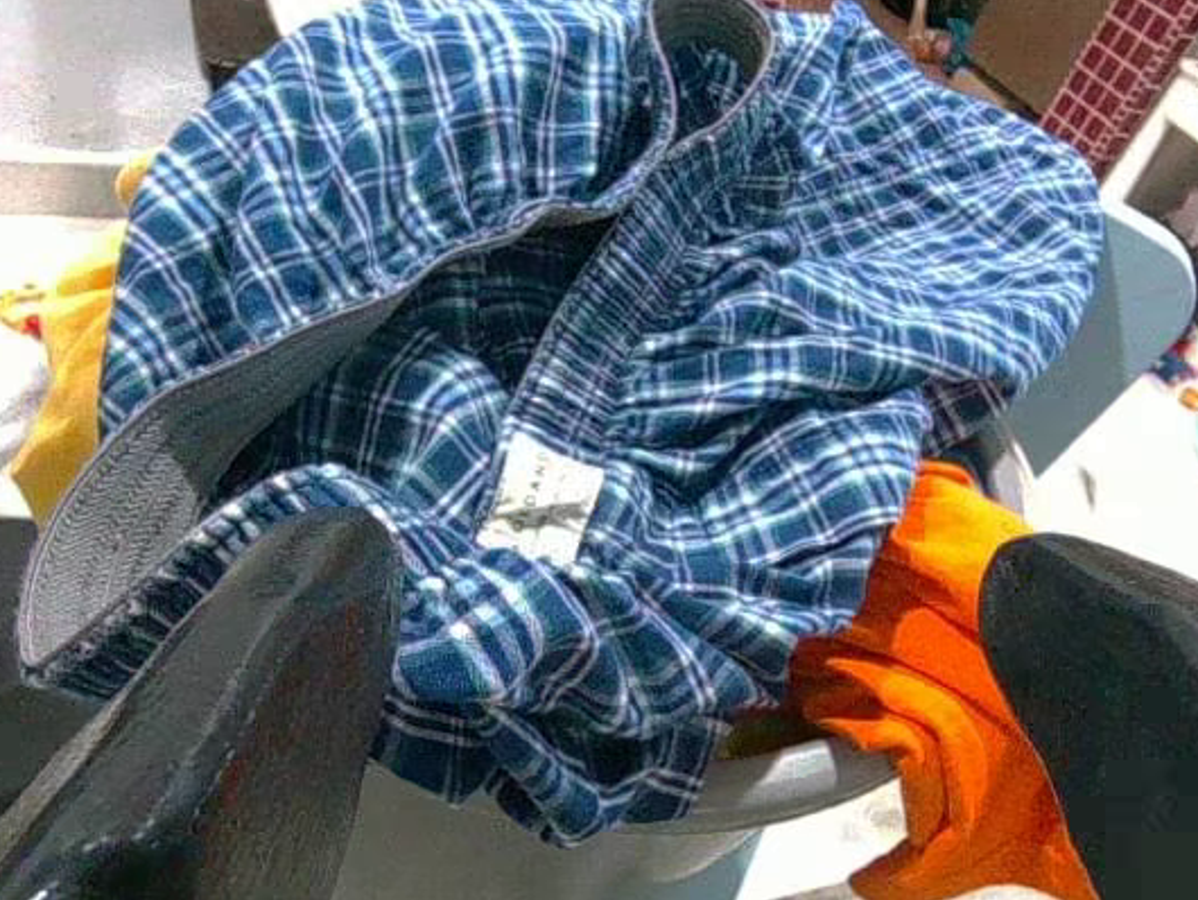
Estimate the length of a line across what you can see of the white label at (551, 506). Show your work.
True span: about 2.4 cm
Edge pixels: (499, 488), (589, 519)
Apparent span = sqrt((589 - 499)^2 + (519 - 488)^2) = 95 px
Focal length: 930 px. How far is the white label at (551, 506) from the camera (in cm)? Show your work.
Depth = focal length * true span / apparent span = 930 * 2.4 / 95 = 23.5 cm
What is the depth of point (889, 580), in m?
0.261
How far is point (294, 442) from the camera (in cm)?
25.5
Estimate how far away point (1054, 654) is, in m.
0.091
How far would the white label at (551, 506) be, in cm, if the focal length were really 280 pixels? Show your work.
Depth = focal length * true span / apparent span = 280 * 2.4 / 95 = 7.1 cm
